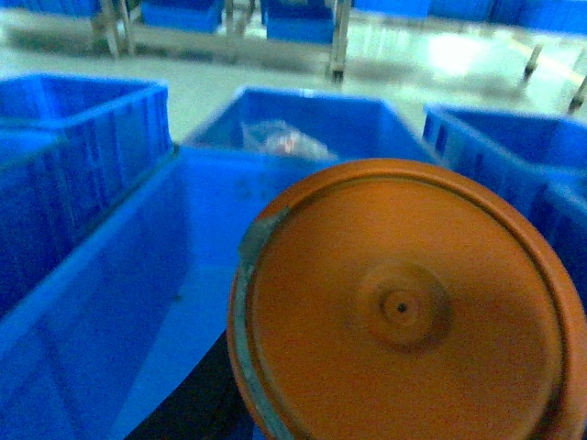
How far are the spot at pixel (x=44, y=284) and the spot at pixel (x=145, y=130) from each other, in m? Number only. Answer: 0.604
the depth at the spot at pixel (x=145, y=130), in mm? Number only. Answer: 759
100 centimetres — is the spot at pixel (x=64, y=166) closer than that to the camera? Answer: Yes.
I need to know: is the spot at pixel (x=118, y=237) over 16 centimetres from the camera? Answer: Yes.
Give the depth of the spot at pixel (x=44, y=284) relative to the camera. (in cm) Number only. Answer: 22.8
